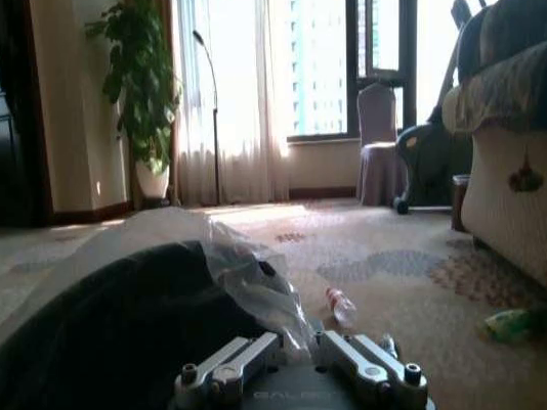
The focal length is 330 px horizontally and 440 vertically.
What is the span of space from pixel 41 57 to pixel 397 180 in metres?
3.33

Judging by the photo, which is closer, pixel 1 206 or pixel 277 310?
pixel 277 310

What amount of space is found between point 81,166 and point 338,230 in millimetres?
2416

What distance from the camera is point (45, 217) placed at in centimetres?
312.6

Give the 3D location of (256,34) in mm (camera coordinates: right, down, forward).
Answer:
(-185, -1375, 3627)

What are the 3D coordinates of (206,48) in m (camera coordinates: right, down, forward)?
(-0.712, -1.239, 3.558)

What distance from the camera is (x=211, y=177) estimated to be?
3.87 m

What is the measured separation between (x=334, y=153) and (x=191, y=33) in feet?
6.23

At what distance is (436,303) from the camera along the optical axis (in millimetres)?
1193

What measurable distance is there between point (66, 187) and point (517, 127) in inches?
135.76

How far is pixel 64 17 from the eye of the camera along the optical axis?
2980 millimetres

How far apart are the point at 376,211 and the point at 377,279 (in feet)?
4.72

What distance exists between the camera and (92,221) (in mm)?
3114

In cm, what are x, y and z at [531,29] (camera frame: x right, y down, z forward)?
(113.4, -58.1, 148.8)

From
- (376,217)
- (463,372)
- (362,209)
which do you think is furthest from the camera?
(362,209)

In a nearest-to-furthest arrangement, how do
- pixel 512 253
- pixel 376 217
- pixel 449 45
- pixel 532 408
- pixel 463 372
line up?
pixel 532 408, pixel 463 372, pixel 512 253, pixel 376 217, pixel 449 45

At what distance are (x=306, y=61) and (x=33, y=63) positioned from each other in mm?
2643

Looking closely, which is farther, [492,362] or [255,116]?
[255,116]

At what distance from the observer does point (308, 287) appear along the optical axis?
1397 millimetres

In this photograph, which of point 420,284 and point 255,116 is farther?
point 255,116

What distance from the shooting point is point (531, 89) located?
0.99 m

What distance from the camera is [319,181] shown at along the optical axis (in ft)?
12.14

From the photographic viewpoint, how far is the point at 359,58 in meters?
3.66
